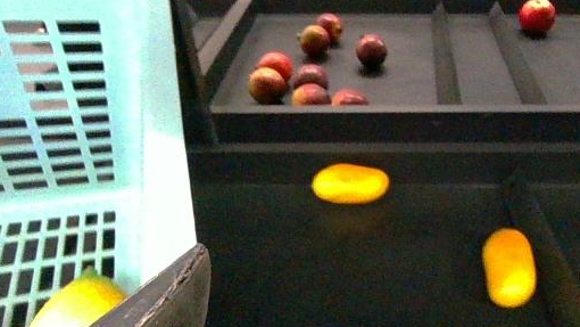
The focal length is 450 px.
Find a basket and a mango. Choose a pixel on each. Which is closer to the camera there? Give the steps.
Basket: pixel (91, 174), depth ~ 36.4 cm
Mango: pixel (508, 260), depth ~ 59.1 cm
Compare the depths: 36.4 < 59.1
Answer: basket
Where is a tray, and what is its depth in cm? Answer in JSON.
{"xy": [450, 66], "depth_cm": 105.0}
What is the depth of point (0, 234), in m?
0.35
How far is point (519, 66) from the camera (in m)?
1.06
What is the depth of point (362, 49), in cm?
109.8
